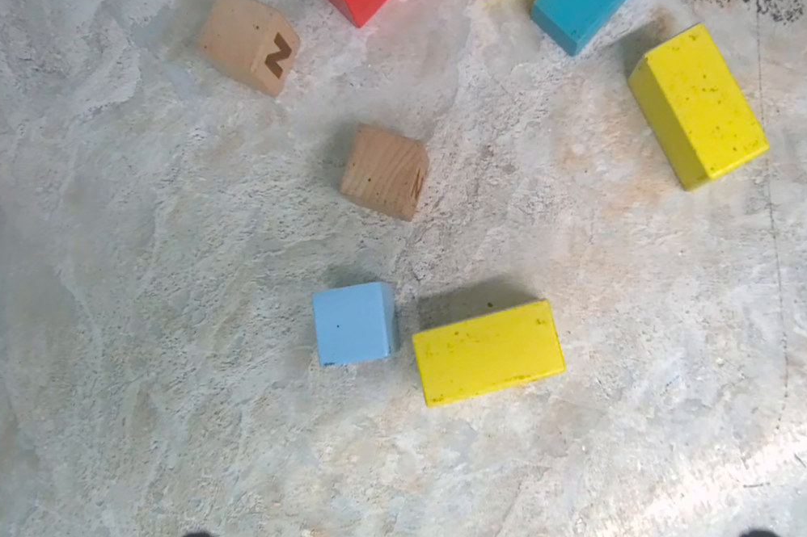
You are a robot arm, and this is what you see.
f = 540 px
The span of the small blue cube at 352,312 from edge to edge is 3.3 centimetres.
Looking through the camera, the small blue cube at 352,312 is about 22.3 centimetres away.
